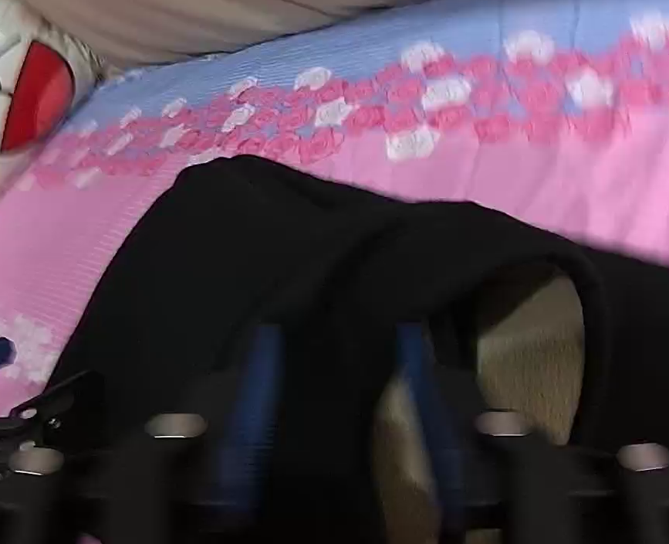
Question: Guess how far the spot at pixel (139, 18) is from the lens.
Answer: 50.9 centimetres

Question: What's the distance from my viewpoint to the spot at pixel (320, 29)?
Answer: 46.9 centimetres

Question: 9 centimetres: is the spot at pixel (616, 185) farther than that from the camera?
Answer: yes

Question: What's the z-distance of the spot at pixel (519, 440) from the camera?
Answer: 7.4 centimetres

